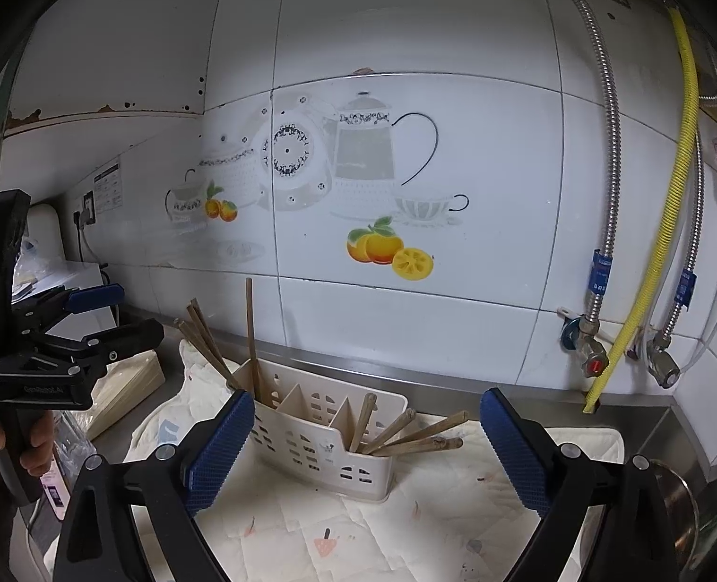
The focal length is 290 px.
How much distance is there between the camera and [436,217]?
29.3 cm

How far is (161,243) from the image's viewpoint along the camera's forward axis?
44.0 cm

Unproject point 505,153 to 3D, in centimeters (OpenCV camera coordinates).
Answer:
(14.8, -14.3, 24.4)

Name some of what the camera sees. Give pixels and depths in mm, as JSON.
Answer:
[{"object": "white plastic utensil caddy", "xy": [318, 438], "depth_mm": 254}, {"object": "cloth", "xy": [366, 533], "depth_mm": 247}]

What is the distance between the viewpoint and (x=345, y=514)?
10.69 inches

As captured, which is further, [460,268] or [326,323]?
[326,323]

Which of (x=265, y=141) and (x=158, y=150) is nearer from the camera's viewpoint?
(x=265, y=141)

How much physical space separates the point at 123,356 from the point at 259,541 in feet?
0.896

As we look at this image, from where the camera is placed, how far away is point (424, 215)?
0.297m

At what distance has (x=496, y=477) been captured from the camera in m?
0.302

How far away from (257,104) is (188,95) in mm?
115

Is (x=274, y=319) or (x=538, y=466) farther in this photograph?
(x=274, y=319)

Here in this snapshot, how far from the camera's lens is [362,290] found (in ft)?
1.154

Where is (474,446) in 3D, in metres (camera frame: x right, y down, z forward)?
(0.158, 0.209, 0.330)

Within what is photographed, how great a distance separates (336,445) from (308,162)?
1.008 ft

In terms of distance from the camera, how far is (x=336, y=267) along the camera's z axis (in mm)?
351

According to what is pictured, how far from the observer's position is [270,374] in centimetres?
33.7

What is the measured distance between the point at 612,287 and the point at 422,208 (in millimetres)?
247
